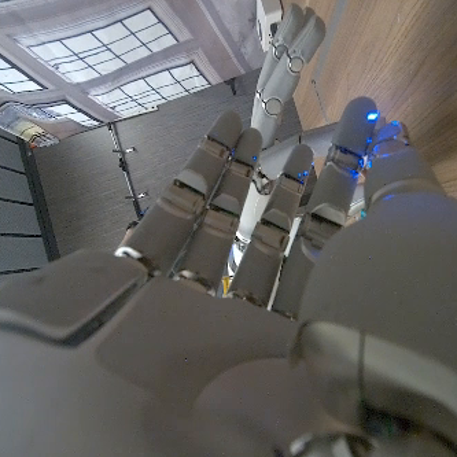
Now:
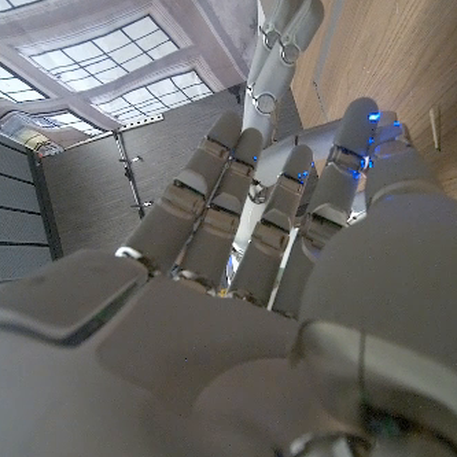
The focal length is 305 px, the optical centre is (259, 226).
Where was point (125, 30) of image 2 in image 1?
[125, 23]
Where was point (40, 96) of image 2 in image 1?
[37, 87]
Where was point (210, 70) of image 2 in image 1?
[209, 63]
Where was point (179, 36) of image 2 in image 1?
[178, 29]
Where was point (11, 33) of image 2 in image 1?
[10, 23]
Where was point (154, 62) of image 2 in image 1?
[153, 54]
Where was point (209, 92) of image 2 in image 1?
[207, 84]
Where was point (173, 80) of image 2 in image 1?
[171, 72]
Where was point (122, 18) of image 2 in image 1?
[123, 11]
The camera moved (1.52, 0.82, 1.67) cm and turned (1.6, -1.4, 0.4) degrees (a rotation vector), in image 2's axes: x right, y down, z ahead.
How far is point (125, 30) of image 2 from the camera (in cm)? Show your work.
Same point in image 1: (125, 23)
Lens distortion: small, but non-square pixels can throw off triangulation
Estimated depth ≈ 68.7 cm
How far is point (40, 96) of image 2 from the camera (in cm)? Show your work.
Same point in image 1: (37, 87)
Lens distortion: small, but non-square pixels can throw off triangulation
Estimated depth ≈ 80.1 cm
